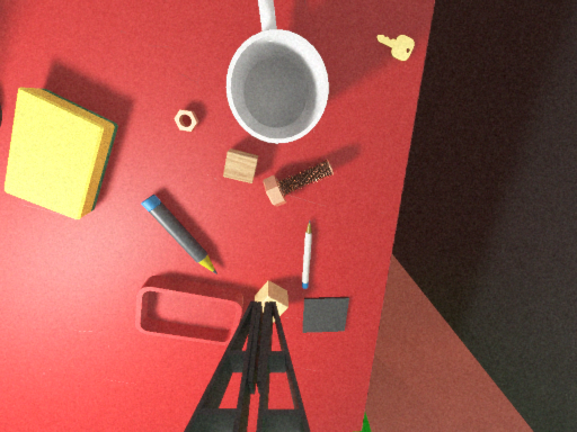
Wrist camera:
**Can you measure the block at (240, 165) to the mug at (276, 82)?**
9.1 cm

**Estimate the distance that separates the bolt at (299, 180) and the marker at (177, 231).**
15.5 cm

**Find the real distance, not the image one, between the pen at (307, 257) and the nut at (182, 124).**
21.3 cm

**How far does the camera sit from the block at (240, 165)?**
27.5 cm

